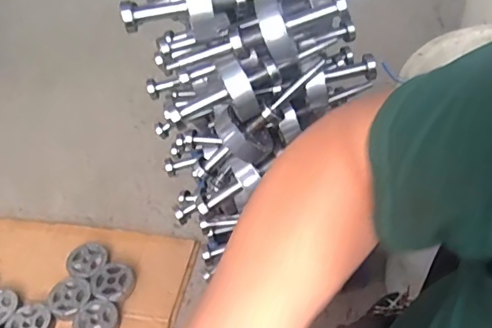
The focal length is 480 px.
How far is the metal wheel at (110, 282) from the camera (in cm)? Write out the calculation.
Endpoints: (89, 282), (135, 282)
Physical size ≈ 9.1 cm
Size in pixels = 135 - 89 = 46 px
Depth = focal length × physical size / size in pixels = 480 × 9.1 / 46 = 95.0 cm
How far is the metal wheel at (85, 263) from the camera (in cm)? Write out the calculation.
Endpoints: (69, 275), (105, 246)
Physical size ≈ 9.4 cm
Size in pixels = √((105 - 69)² + (275 - 246)²) = 46 px
Depth = focal length × physical size / size in pixels = 480 × 9.4 / 46 = 98.1 cm
